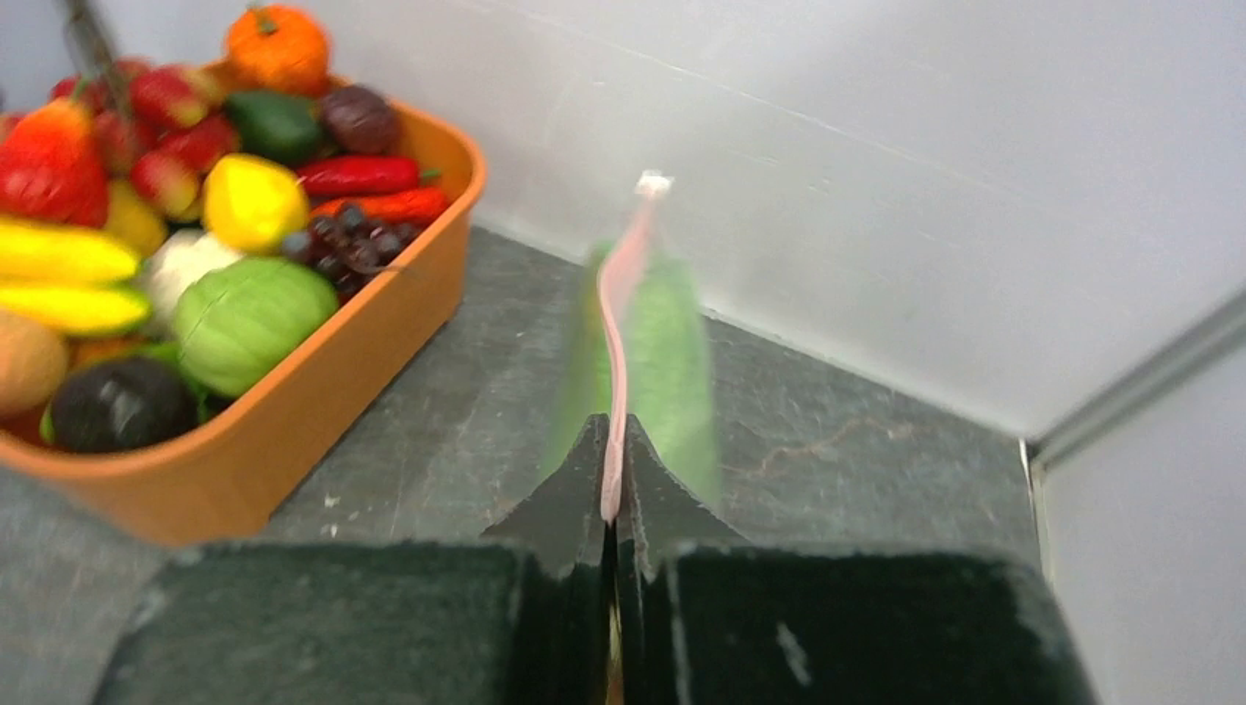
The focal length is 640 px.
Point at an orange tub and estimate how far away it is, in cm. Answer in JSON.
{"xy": [188, 491], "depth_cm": 37.2}
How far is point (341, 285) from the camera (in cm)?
42.7
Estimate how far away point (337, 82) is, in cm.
55.1
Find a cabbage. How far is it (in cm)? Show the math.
Location: (257, 304)
Edges: (207, 273), (283, 357)
Apparent size = √((283 − 207)² + (357 − 273)²) = 113 px
True size ≈ 6.7 cm
Depth = focal length × true size ÷ apparent size = 640 × 6.7 ÷ 113 = 37.9 cm
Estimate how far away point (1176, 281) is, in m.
0.546
